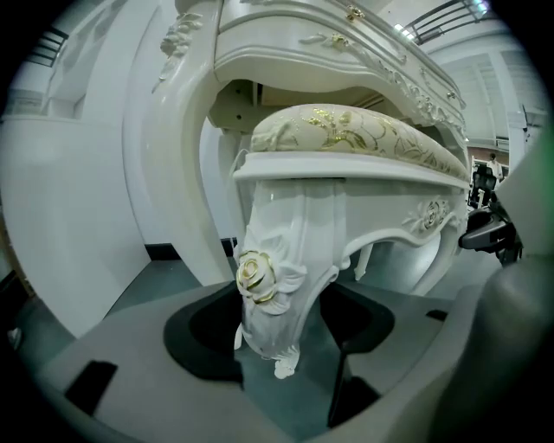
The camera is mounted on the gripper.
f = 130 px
In this image, the depth of the surface at (221, 164) is roughly 32 centimeters.
From the camera's viewpoint, the farther of the surface at (209, 149) and the surface at (183, 143) is the surface at (209, 149).
Relative to the camera, the surface at (241, 122) sits at a depth of 36 centimeters.
The distance between the lens and the surface at (278, 298) is 8 centimeters.
